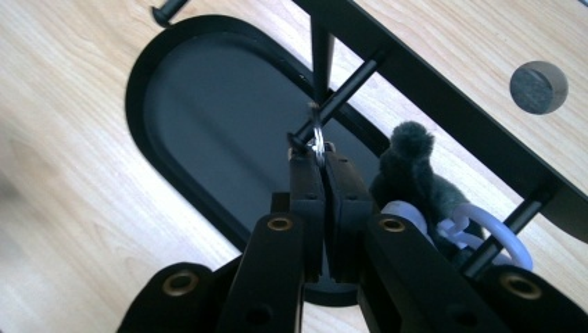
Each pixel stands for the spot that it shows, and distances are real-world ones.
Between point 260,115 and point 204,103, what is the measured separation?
0.056 metres

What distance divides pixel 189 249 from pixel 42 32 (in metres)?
0.274

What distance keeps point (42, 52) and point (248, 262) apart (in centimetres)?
38.2

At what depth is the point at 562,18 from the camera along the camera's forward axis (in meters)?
0.276

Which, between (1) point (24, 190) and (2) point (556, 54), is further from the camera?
(1) point (24, 190)

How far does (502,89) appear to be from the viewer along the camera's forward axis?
27.6 centimetres

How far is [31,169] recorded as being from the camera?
0.996 feet

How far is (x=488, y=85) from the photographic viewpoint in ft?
0.911

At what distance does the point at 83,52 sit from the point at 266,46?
192mm

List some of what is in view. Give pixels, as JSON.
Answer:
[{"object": "small metal ring", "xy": [318, 142]}, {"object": "black rack", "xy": [444, 104]}]

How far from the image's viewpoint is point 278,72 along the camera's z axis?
28.8cm

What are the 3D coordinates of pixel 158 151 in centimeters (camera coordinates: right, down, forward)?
(-13.2, -1.4, 29.4)

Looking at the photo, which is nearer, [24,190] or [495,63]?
[495,63]

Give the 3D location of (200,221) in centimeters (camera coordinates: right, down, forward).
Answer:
(-8.9, 5.2, 28.7)

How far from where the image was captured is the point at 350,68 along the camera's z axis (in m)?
0.288

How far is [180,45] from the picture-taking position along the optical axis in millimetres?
291

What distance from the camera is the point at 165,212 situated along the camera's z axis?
290 millimetres
